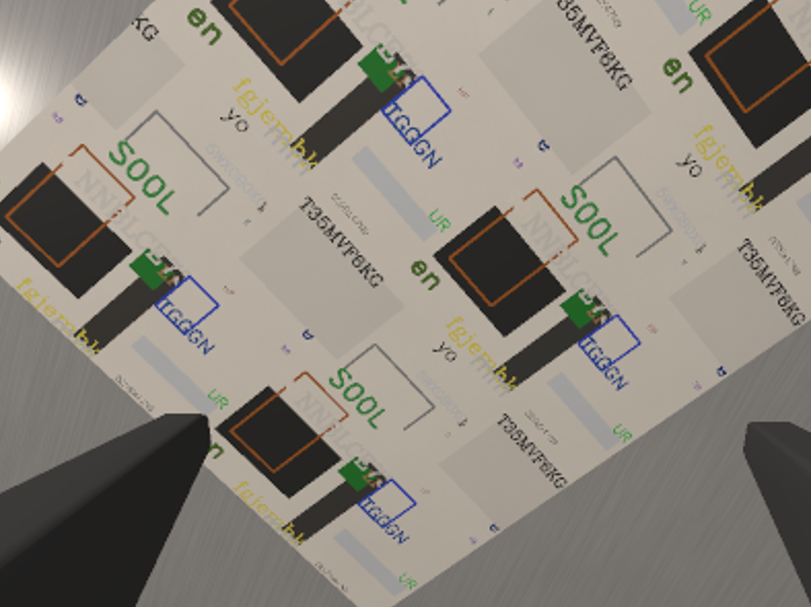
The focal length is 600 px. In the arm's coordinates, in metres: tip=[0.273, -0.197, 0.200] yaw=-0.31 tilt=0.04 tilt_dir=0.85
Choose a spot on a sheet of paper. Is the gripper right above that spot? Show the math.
Sheet of paper: at (519, 128)
Where the gripper would land: (472, 238)
Gap right in the picture ≈ 0.014 m
Gap up in the picture ≈ 0.036 m
Picture right, in the arm's axes = (cos(yaw), sin(yaw)) = (cos(-0.31), sin(-0.31)) = (0.952, -0.305)
Picture up, in the arm's axes = (-sin(yaw), cos(yaw)) = (0.305, 0.952)
Move = gap right × picture right + gap up × picture up = 0.014 × (0.952, -0.305) + 0.036 × (0.305, 0.952) = (0.024, 0.030) m
Goal = tip + move = (0.273, -0.197) + (0.024, 0.030) = (0.297, -0.167) m
Length of the move = √(0.024² + 0.030²) = 0.038 m
Lined up (within 0.02 m)? 0.038 ≥ 0.02, so no
